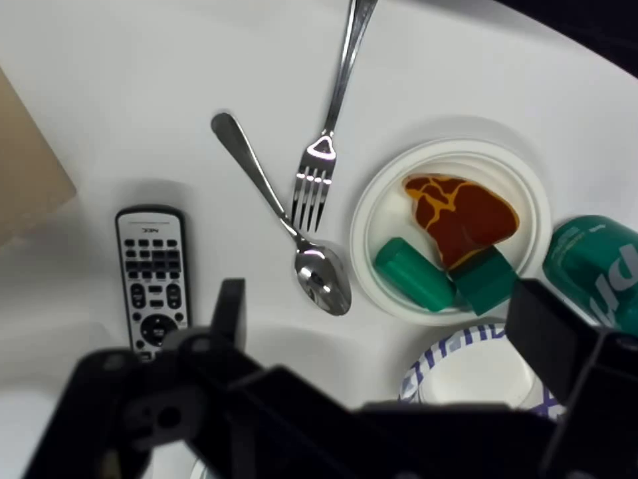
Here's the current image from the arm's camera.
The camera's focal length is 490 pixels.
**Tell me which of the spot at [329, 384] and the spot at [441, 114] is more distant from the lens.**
Of the spot at [329, 384] and the spot at [441, 114], the one farther from the camera is the spot at [329, 384].

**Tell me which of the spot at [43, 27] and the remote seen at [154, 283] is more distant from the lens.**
Of the spot at [43, 27] and the remote seen at [154, 283], the one farther from the camera is the remote seen at [154, 283].

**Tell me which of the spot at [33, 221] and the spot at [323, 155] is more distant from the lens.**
Of the spot at [33, 221] and the spot at [323, 155], the one farther from the camera is the spot at [323, 155].

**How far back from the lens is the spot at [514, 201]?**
The camera sees the spot at [514, 201] at a depth of 38.3 cm.

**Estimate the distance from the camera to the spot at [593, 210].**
The camera sees the spot at [593, 210] at a depth of 39.2 cm.

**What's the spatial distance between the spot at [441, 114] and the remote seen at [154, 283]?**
Measured point to point, the spot at [441, 114] and the remote seen at [154, 283] are 24.9 cm apart.

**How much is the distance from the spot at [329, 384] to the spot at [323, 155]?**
The actual distance between the spot at [329, 384] and the spot at [323, 155] is close to 20.4 cm.

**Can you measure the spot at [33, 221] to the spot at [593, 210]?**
The vector from the spot at [33, 221] to the spot at [593, 210] has a length of 40.1 cm.

